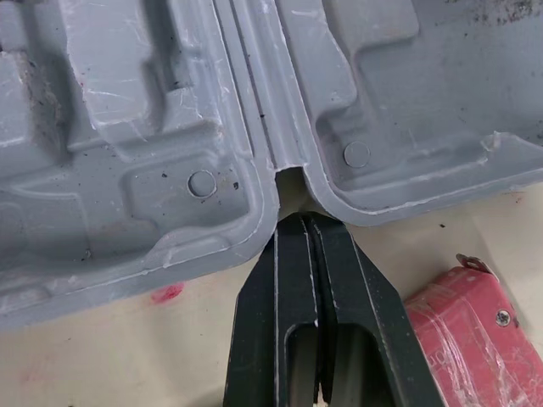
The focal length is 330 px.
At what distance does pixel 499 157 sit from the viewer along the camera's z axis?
93 mm

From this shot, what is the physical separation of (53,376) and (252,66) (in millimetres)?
105

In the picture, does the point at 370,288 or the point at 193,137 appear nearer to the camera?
the point at 370,288

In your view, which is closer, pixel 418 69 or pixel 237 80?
pixel 237 80

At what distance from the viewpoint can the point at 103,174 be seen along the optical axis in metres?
0.100

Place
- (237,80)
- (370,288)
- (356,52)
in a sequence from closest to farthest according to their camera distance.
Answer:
(370,288) < (237,80) < (356,52)

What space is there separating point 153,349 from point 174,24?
0.310ft

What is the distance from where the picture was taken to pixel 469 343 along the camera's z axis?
9.8cm

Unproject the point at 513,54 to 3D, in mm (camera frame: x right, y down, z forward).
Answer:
(84, -52, 114)

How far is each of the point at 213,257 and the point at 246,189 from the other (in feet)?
0.060

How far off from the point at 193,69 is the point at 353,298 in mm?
73

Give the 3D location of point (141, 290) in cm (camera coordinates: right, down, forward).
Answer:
(-3.1, 2.1, 7.9)

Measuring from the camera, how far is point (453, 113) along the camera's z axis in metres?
0.110

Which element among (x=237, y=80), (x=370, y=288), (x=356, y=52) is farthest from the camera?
(x=356, y=52)

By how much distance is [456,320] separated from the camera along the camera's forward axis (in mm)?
98

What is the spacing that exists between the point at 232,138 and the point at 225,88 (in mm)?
13

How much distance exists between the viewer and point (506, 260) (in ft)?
0.368

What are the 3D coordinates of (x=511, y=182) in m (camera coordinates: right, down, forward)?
(0.069, -0.006, 0.094)

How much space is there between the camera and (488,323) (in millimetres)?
100

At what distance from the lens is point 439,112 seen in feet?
0.359

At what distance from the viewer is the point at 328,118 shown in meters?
0.096

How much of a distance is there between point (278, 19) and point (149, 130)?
0.149 feet

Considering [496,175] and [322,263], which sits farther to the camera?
[496,175]
